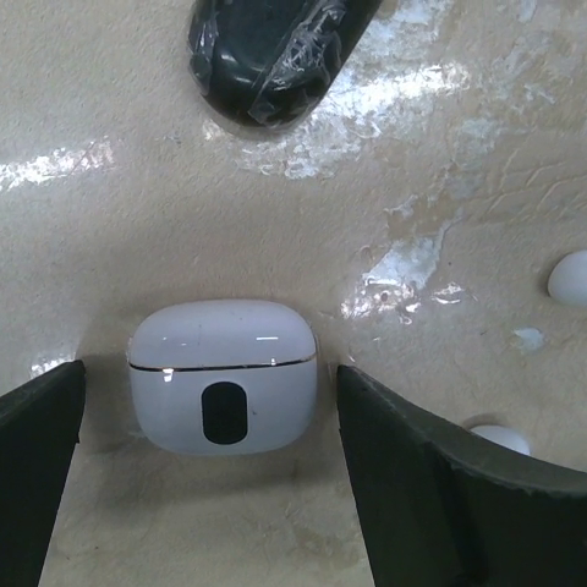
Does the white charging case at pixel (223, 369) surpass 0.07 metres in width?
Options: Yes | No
No
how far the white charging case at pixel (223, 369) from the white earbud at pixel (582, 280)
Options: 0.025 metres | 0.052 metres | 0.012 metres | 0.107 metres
0.107 metres
